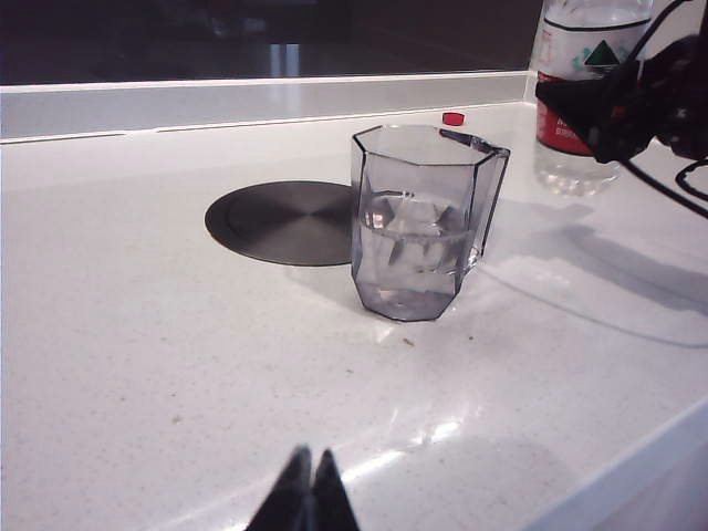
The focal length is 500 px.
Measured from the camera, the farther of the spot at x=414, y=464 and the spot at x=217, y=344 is the spot at x=217, y=344.
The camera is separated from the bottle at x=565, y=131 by 14 inches.
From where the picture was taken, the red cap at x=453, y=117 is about 31 inches away.
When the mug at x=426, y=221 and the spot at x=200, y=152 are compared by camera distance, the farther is the spot at x=200, y=152.
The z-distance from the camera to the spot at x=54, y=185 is 18 inches.
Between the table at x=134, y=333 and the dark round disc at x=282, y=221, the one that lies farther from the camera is the dark round disc.
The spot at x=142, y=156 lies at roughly 21 inches from the camera.
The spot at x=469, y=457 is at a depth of 9 inches.
